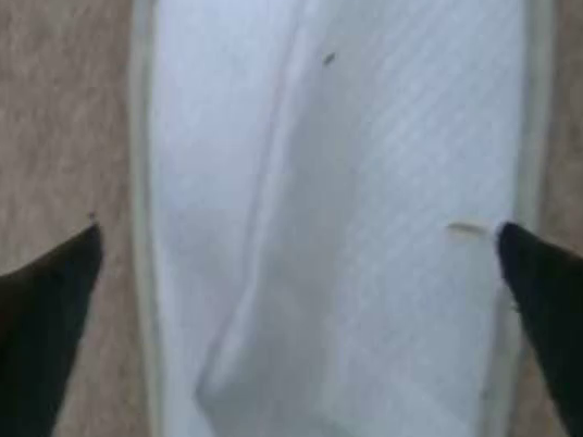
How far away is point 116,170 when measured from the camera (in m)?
0.155

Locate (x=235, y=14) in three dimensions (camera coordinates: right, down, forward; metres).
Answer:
(-0.016, -0.042, 0.145)

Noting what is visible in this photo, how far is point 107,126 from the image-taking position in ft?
0.508

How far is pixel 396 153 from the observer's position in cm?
14.1

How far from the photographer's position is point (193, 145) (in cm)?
14.8

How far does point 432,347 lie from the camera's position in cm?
13.9

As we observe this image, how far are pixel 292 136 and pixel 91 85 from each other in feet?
0.210

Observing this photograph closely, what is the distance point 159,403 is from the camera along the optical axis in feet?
0.496

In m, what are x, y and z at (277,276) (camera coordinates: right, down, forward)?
(-0.004, 0.012, 0.140)

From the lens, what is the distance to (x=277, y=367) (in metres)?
0.140

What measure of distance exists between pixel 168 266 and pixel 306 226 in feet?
0.138

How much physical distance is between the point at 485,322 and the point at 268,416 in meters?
0.060

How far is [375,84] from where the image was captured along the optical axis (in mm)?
141

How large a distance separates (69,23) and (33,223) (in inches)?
1.87

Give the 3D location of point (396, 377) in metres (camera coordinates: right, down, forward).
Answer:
(0.027, 0.032, 0.139)

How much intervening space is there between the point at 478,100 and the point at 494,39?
1.2 cm

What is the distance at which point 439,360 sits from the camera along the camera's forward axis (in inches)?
5.46
